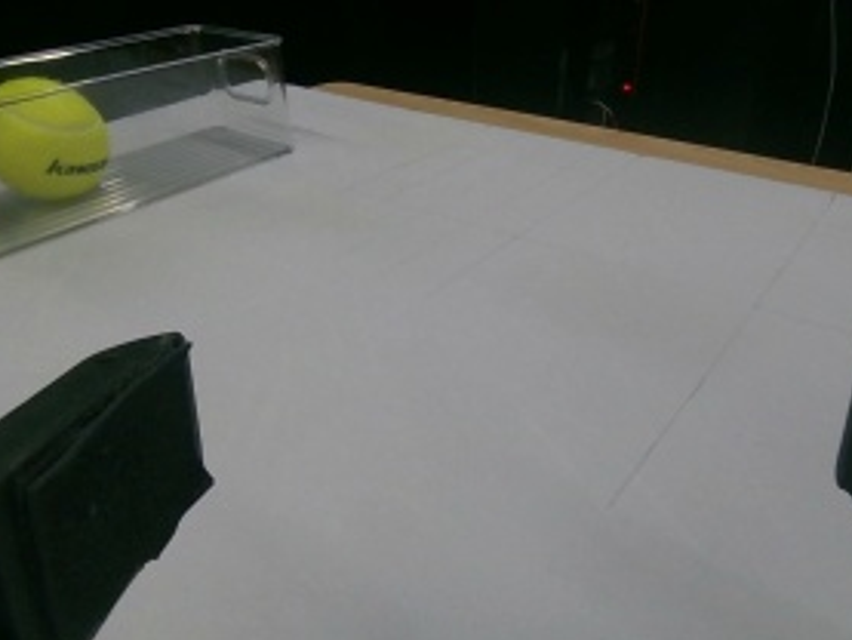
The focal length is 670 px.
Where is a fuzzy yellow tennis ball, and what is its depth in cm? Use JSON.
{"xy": [41, 133], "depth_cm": 33.2}
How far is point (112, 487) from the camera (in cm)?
7.0
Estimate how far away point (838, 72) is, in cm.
135.5
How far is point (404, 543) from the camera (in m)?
0.184
